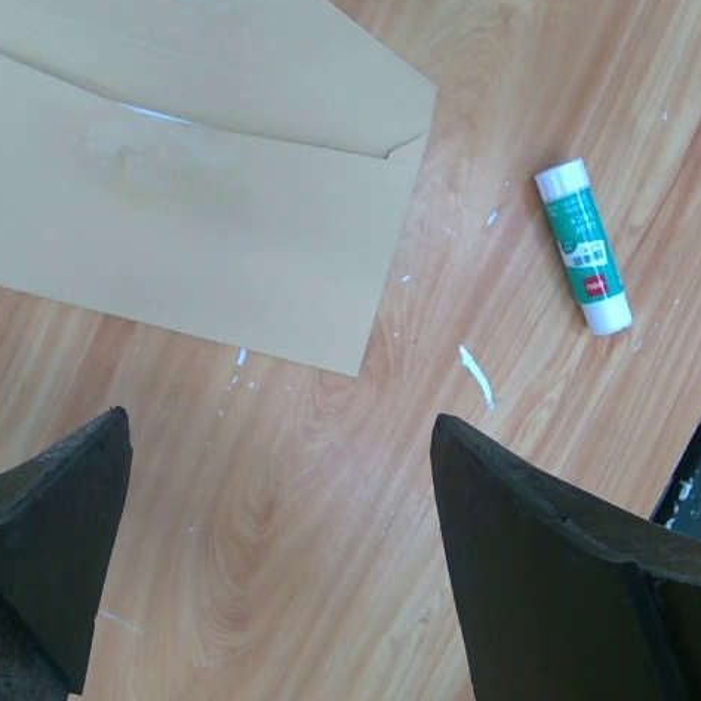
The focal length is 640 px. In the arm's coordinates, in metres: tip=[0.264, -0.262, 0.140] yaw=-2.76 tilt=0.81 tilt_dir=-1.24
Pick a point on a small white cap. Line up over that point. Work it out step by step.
Small white cap: at (565, 177)
Spot straight below the gripper: (264, 369)
Offset right in the image ≈ 0.124 m
Offset up in the image ≈ 0.083 m
Image right, in the arm's axes = (cos(yaw), sin(yaw)) = (cos(-2.76), sin(-2.76)) = (-0.928, -0.372)
Image up, in the arm's axes = (-sin(yaw), cos(yaw)) = (0.372, -0.928)
Move = offset right · image right + offset up · image up = 0.124 · (-0.928, -0.372) + 0.083 · (0.372, -0.928) = (-0.084, -0.123) m
Goal = tip + move = (0.264, -0.262) + (-0.084, -0.123) = (0.180, -0.385) m
Distance to move = √((-0.084)² + (-0.123)²) = 0.149 m
Lined up before the move (within 0.02 m)? 0.149 ≥ 0.02, so no
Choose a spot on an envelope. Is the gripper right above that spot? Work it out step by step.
Envelope: at (143, 150)
Spot straight below the gripper: (264, 369)
Offset right in the image ≈ -0.051 m
Offset up in the image ≈ 0.090 m
Image right, in the arm's axes = (cos(yaw), sin(yaw)) = (cos(-2.76), sin(-2.76)) = (-0.928, -0.372)
Image up, in the arm's axes = (-sin(yaw), cos(yaw)) = (0.372, -0.928)
Move = offset right · image right + offset up · image up = -0.051 · (-0.928, -0.372) + 0.090 · (0.372, -0.928) = (0.081, -0.065) m
Goal = tip + move = (0.264, -0.262) + (0.081, -0.065) = (0.345, -0.327) m
Distance to move = √(0.081² + (-0.065)²) = 0.104 m
Lined up (within 0.02 m)? 0.104 ≥ 0.02, so no
